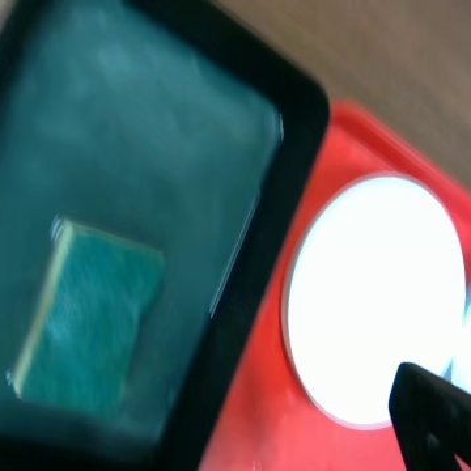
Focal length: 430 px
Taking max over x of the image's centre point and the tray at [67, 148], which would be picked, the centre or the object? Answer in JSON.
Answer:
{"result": "the centre"}
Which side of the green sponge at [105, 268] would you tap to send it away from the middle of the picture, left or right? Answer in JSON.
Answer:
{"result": "right"}
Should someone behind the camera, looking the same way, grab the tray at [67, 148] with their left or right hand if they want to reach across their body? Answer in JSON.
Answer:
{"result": "right"}
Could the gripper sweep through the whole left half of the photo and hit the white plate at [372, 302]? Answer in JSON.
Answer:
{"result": "no"}
